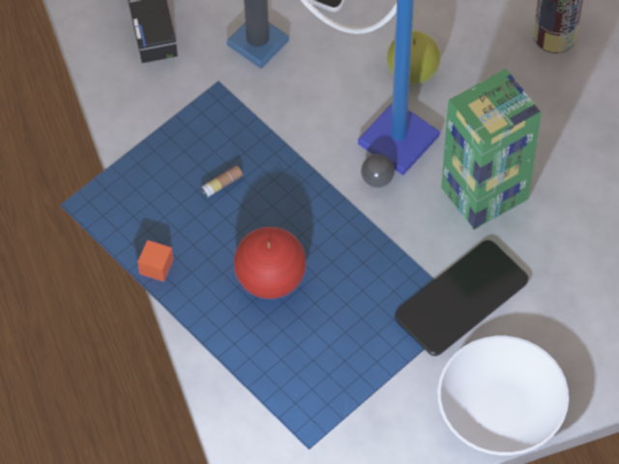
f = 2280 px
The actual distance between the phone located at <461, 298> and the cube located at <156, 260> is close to 0.35 metres.
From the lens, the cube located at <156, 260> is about 2.61 metres away.
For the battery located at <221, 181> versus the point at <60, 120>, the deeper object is the point at <60, 120>.
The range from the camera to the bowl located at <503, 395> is 2.55 metres.
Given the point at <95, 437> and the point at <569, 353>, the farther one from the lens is the point at <95, 437>.
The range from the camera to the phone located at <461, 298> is 2.60 metres.
